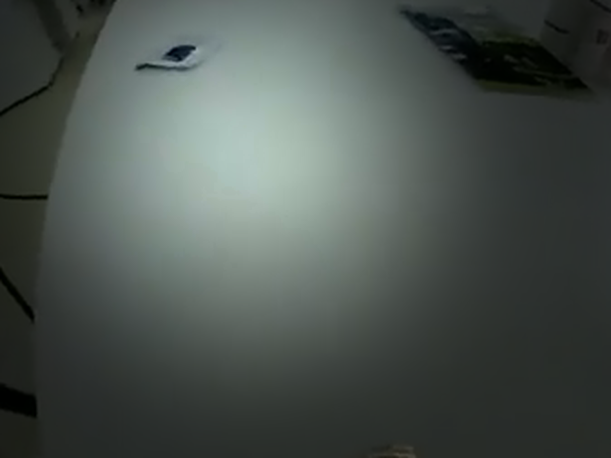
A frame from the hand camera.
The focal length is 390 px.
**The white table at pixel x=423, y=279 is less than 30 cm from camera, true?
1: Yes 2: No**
1

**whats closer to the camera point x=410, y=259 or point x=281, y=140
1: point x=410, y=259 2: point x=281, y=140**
1

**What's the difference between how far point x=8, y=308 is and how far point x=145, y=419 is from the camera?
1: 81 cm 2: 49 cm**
1

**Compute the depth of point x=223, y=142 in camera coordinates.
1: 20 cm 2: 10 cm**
1

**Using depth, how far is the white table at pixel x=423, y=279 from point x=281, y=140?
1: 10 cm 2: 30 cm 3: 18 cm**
1

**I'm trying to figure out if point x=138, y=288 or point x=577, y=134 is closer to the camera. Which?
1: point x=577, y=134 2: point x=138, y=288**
2

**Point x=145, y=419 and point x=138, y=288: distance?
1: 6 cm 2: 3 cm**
1

